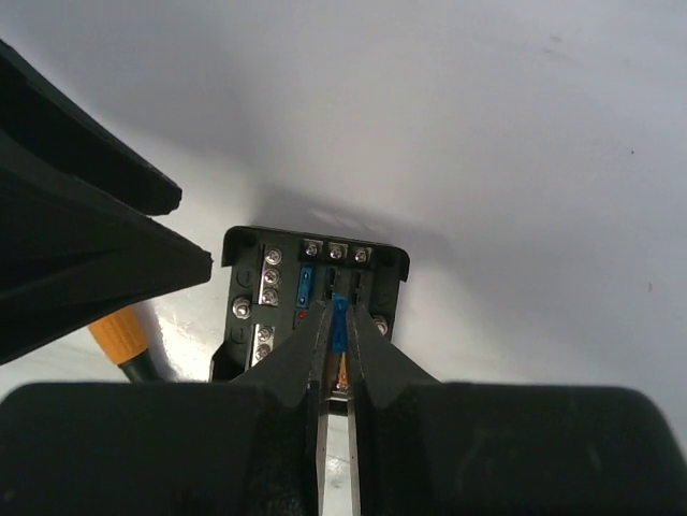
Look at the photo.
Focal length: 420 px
Q: distance camera the small blue fuse at pixel [338, 309]
Answer in centimeters.
A: 15 centimetres
Q: which is deeper pixel [364, 28] or pixel [292, 398]
A: pixel [364, 28]
Q: what depth is pixel [440, 213] at
Answer in centimeters.
A: 23 centimetres
Q: Let me know the depth of pixel [503, 212]. Answer in centimeters.
A: 23 centimetres
Q: How much distance separates the camera from pixel [346, 209] (centimeters)?
A: 23 centimetres
Q: Determine whether pixel [434, 160] is positioned at a distance of less than 40 centimetres from the camera. Reply YES or NO.
A: YES
Q: Distance, pixel [292, 398] to the small blue fuse at pixel [338, 309] (centimeters)?
A: 8 centimetres
Q: How far apart, point to point, are pixel [440, 213] and pixel [434, 160] (centimeters)?
A: 3 centimetres
